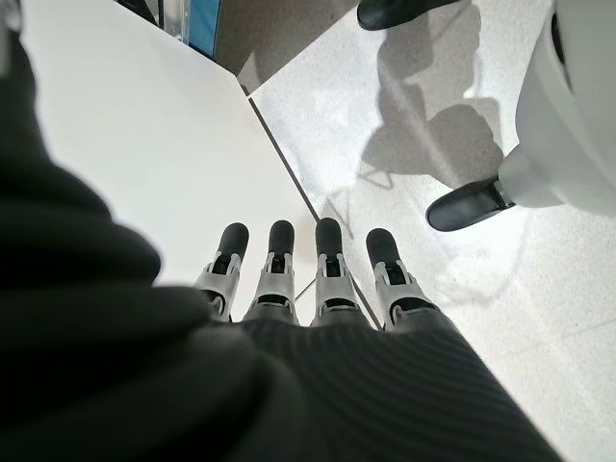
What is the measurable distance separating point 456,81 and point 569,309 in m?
0.423

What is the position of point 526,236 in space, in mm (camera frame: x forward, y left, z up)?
(475, -407, -5)

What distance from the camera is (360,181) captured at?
56.2cm

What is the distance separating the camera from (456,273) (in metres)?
0.516

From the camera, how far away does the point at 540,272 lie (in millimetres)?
472

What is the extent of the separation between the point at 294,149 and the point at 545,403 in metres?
0.651

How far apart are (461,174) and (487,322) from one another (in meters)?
0.266

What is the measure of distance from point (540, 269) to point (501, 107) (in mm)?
277

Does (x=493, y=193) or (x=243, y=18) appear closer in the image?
(x=493, y=193)

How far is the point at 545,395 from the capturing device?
48.2cm

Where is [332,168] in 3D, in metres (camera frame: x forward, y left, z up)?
(0.578, -0.102, 0.131)

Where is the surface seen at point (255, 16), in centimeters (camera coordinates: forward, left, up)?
(59.7, 5.5, 45.3)

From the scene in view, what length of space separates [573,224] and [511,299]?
0.152 metres

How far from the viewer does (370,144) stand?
54.9 centimetres

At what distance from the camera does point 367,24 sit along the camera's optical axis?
50.2 centimetres

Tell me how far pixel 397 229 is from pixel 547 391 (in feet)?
1.219

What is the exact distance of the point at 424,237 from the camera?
0.530m

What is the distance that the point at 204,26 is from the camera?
457 mm

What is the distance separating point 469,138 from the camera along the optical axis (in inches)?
19.29
